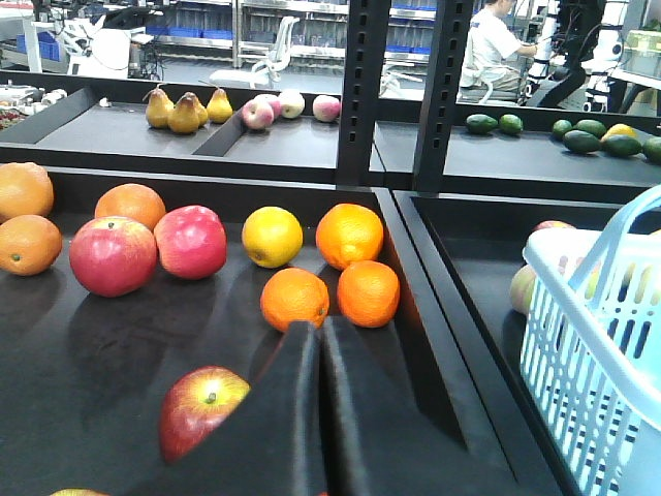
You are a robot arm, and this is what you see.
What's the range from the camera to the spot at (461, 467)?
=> 6.6 centimetres
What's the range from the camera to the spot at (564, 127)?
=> 152.3 centimetres
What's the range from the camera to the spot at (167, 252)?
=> 62.1 centimetres
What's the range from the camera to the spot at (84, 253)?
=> 57.8 centimetres
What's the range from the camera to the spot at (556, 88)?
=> 251.6 centimetres
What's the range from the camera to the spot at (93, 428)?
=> 43.6 centimetres
